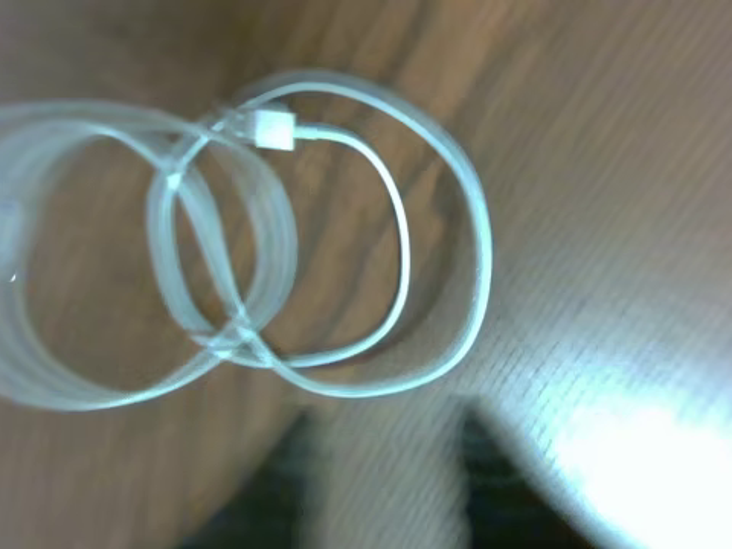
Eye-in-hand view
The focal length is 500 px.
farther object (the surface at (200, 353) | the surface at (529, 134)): The surface at (200, 353).
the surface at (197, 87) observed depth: 19.7 centimetres.
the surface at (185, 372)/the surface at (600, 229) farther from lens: The surface at (185, 372).
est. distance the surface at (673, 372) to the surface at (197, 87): 22.3 centimetres.
